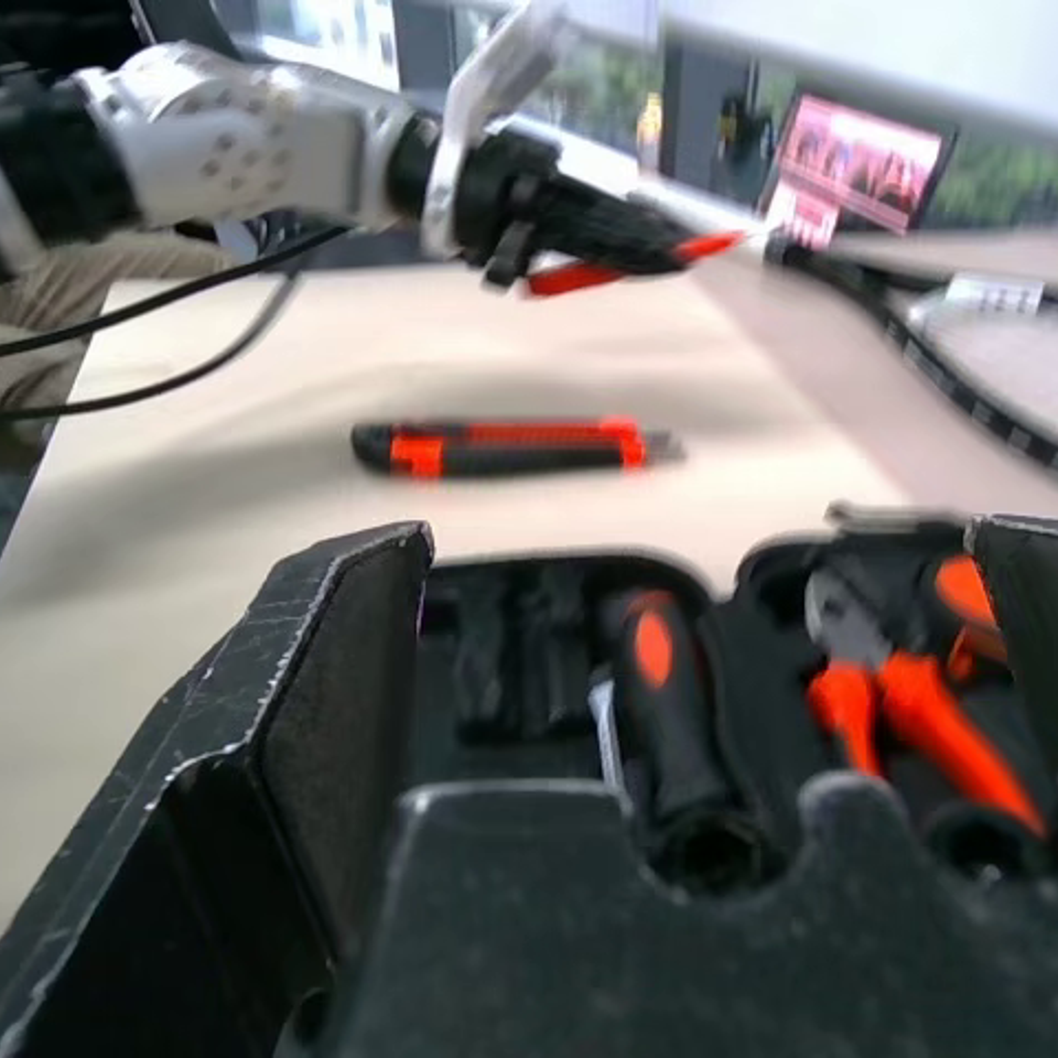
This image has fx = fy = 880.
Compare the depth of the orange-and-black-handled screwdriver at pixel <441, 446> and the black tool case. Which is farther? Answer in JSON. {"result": "orange-and-black-handled screwdriver"}
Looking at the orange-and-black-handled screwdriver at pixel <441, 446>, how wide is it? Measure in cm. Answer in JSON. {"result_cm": 2.6}
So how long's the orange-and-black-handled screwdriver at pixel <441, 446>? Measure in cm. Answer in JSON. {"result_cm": 15.7}
